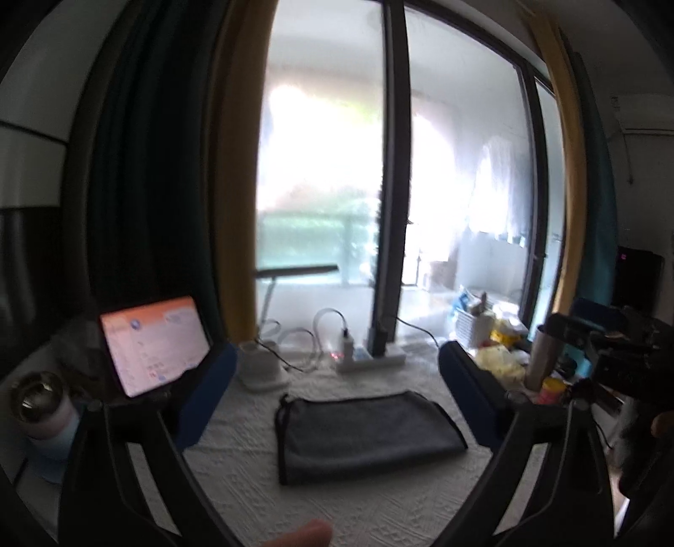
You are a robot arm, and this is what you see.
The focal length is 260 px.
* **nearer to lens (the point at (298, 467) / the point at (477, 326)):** point at (298, 467)
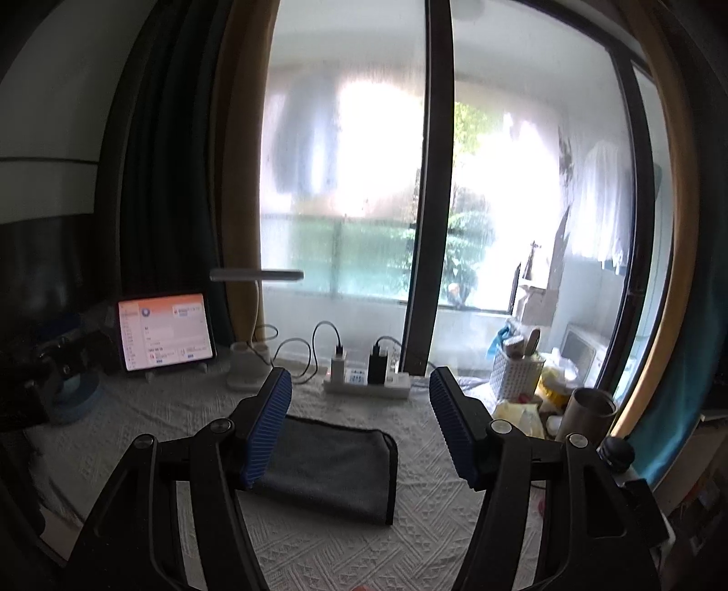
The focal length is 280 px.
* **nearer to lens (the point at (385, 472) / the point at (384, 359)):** point at (385, 472)
